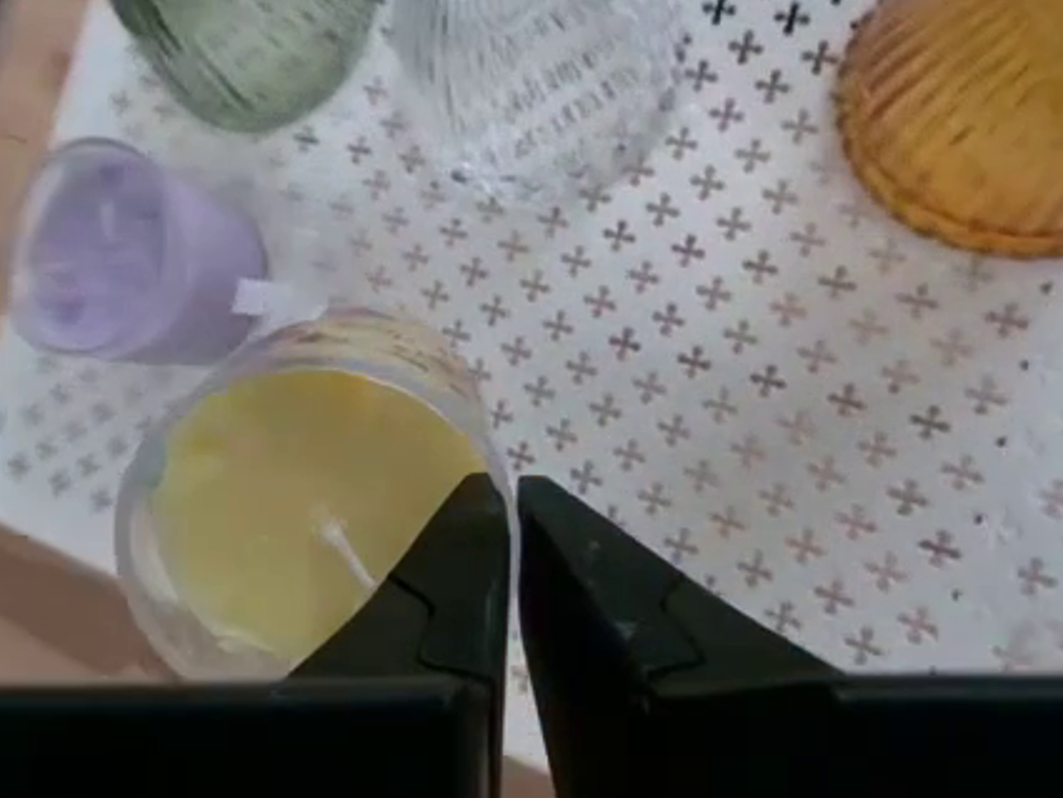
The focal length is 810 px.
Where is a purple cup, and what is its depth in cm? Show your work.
Pixel: (136, 248)
Edges: (21, 235), (263, 276)
Size in the image = √((263 − 21)² + (276 − 235)²) = 245 px
Physical size ≈ 6.0 cm
Distance from the camera = focal length × physical size ÷ size in the image = 810 × 6.0 ÷ 245 = 19.8 cm
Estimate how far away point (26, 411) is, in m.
0.24
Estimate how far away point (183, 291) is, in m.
0.19
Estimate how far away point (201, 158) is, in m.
0.23
